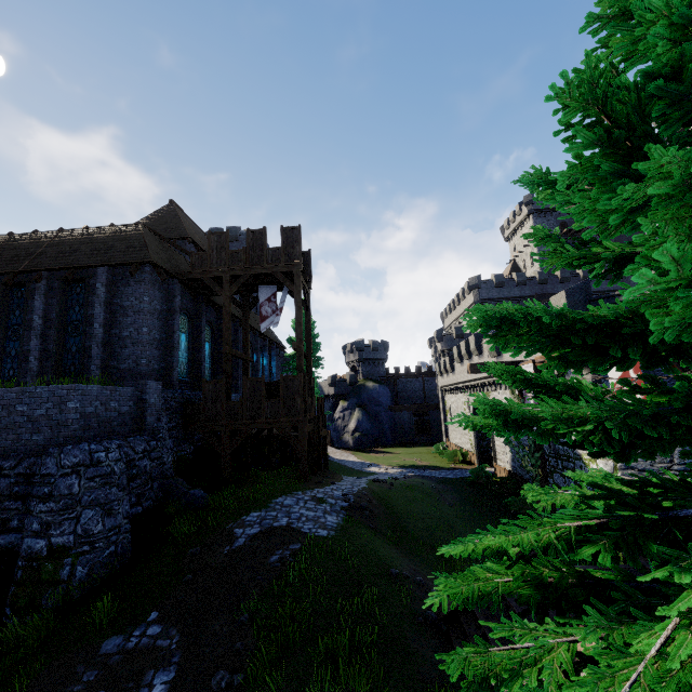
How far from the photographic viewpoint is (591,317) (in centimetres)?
244

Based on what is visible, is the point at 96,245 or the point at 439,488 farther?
the point at 439,488

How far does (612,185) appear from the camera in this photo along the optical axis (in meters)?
2.11

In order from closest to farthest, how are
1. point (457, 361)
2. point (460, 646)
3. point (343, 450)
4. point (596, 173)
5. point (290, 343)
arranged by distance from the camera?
point (596, 173) → point (460, 646) → point (457, 361) → point (290, 343) → point (343, 450)

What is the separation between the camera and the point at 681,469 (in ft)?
45.2

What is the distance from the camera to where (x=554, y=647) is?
6.38ft

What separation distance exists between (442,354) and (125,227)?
46.3m

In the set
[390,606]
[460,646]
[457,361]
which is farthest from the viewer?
[457,361]

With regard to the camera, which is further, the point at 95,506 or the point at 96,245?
the point at 96,245

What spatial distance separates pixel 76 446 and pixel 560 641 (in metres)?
13.2

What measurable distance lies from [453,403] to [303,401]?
30192mm

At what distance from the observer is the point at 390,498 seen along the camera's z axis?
17.2 metres

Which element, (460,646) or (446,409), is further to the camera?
(446,409)

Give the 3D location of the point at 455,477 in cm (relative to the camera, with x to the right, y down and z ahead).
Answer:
(949, 1136, 2991)

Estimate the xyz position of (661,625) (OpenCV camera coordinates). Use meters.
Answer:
(1.55, 1.38, 1.71)

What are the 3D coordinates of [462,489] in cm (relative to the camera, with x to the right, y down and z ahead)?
(857, 1057, 2552)

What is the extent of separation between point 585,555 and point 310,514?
11.4 m

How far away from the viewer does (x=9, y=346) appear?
16594 mm

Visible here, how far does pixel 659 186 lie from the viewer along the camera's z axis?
1.52 meters

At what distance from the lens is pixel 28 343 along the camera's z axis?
16.3 metres

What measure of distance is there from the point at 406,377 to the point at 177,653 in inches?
2268

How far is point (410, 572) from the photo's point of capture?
34.7 feet

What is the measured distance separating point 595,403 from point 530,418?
461mm
